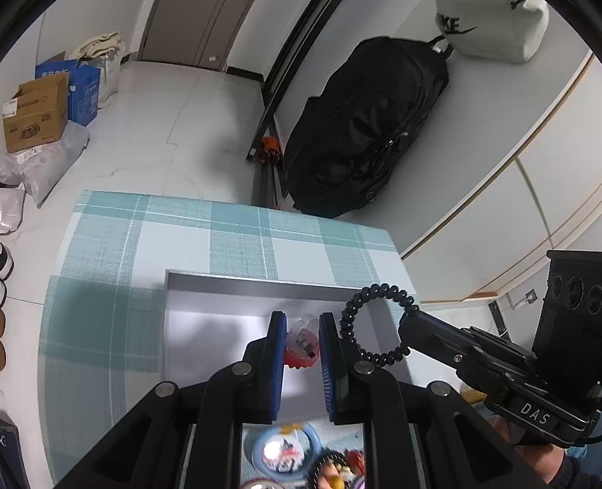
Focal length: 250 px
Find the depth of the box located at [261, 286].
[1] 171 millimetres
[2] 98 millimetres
[1]
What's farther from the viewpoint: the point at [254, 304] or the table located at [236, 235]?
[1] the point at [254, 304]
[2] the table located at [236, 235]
[2]
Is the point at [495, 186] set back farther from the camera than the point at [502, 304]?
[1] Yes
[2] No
[2]
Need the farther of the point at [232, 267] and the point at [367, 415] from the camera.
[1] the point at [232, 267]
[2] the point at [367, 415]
[1]
